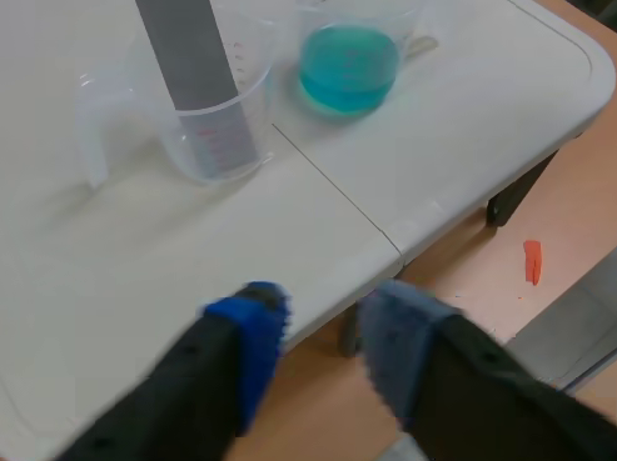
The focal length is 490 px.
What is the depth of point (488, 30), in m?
0.421
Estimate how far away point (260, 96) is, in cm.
32.7
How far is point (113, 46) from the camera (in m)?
0.418
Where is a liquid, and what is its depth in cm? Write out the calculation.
Position in the image: (348, 61)
Opposite edges: (300, 63), (394, 74)
Span in the image = √((394 - 300)² + (74 - 63)²) = 95 px
Physical span ≈ 7.2 cm
Distance = focal length · physical span / span in the image = 490 · 7.2 / 95 = 37.1 cm
